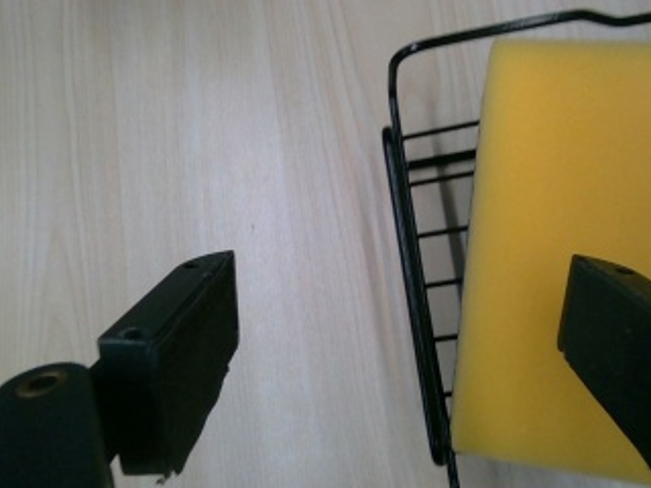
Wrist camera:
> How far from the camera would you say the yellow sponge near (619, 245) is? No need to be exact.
approximately 10 cm
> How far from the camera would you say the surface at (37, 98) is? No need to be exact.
approximately 24 cm
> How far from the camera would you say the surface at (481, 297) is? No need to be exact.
approximately 11 cm
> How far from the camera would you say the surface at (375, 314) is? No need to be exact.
approximately 18 cm
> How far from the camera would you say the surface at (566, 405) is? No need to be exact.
approximately 11 cm
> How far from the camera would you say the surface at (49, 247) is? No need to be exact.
approximately 22 cm
